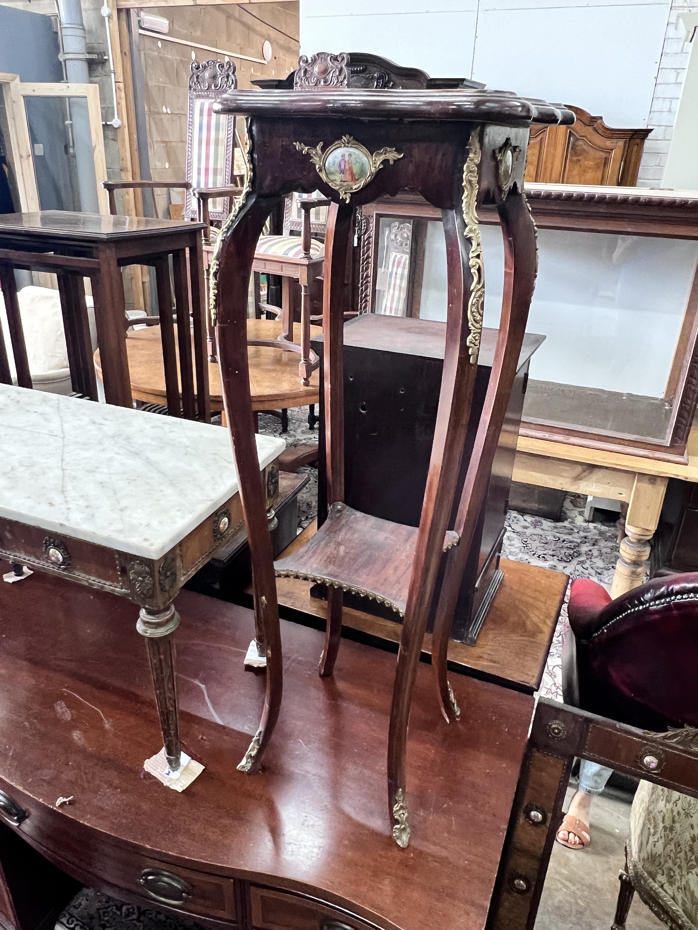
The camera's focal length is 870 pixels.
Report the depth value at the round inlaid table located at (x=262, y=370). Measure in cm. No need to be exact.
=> Its depth is about 387 centimeters.
